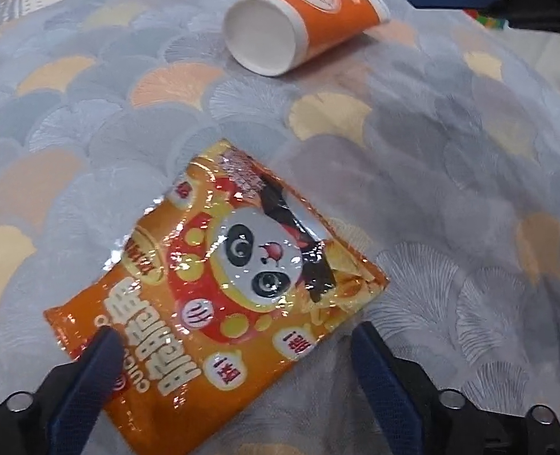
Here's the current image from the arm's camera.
Between the point at [65, 200] and the orange snack bag near [221, 312], the more distant from the lens is the point at [65, 200].
Of the point at [107, 115] and the point at [434, 323], the more remote from the camera is the point at [107, 115].
Between the point at [359, 50] and the orange snack bag near [221, 312], the distance is 208 millimetres.
In this image, the depth of the point at [359, 50] is roughly 227 millimetres.
Depth comparison of the point at [440, 36] and the point at [83, 49]: the farther is the point at [440, 36].
The point at [172, 358] sits 103 millimetres from the camera.
